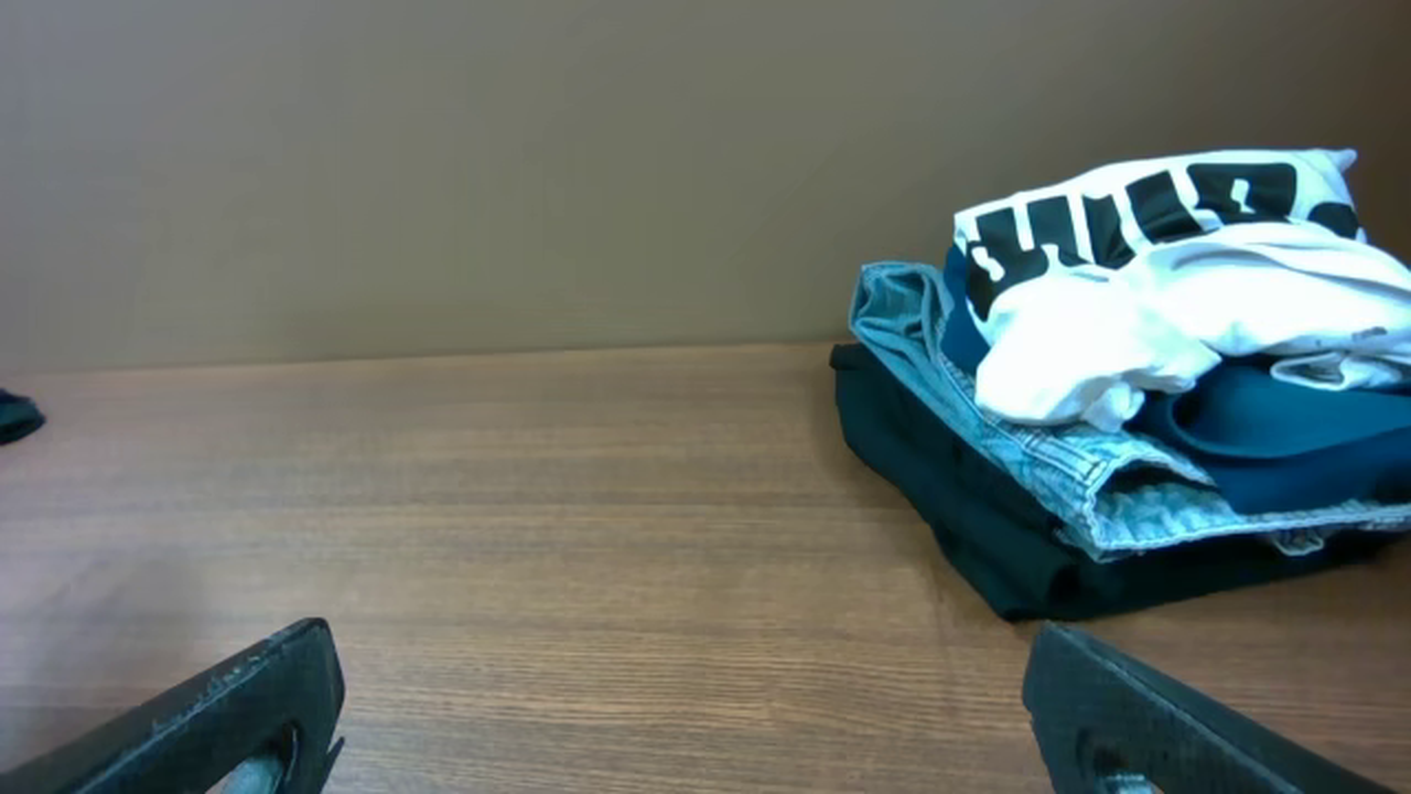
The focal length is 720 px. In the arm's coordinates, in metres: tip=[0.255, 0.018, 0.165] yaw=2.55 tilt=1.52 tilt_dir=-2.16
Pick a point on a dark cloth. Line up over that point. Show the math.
Dark cloth: pixel (1301, 448)
Where the gripper would land: below the picture
Offset right in the picture ≈ 0.228 m
Offset up in the picture ≈ 0.170 m
Picture right, in the arm's axes = (cos(yaw), sin(yaw)) = (cos(2.55), sin(2.55)) = (-0.830, 0.558)
Picture up, in the arm's axes = (-sin(yaw), cos(yaw)) = (-0.558, -0.830)
Move = offset right * picture right + offset up * picture up = 0.228 * (-0.830, 0.558) + 0.170 * (-0.558, -0.830) = (-0.284, -0.014) m
Goal = tip + move = (0.255, 0.018) + (-0.284, -0.014) = (-0.029, 0.004) m
Distance to move = sqrt((-0.284)^2 + (-0.014)^2) = 0.284 m
Lined up before the move (within 0.02 m)? 0.284 >= 0.02, so no
